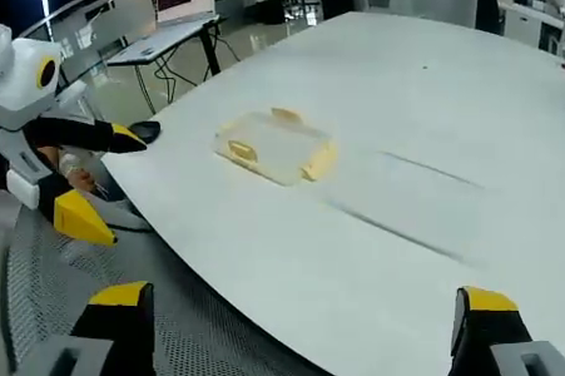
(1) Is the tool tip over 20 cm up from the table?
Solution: Nope.
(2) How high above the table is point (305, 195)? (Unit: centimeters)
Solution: 0.0
